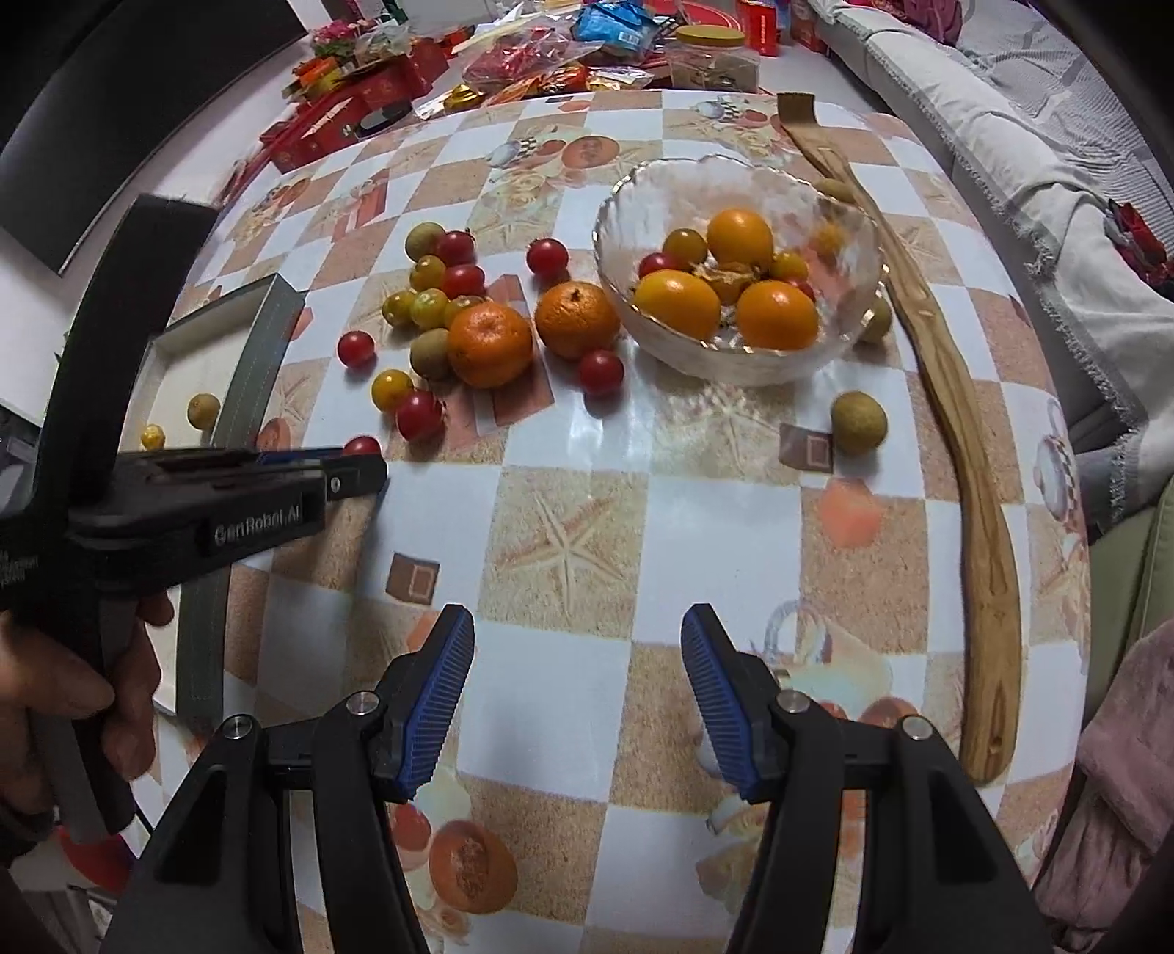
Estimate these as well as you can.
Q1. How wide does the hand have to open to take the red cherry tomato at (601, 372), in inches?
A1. 0.7 in.

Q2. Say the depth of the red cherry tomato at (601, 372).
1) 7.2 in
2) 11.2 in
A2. 1

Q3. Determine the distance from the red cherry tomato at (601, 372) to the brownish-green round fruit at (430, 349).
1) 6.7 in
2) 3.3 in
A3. 2

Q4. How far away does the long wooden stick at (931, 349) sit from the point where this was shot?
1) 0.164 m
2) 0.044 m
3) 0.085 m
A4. 1

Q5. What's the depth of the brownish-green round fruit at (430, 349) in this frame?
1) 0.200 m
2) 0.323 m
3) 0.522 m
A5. 1

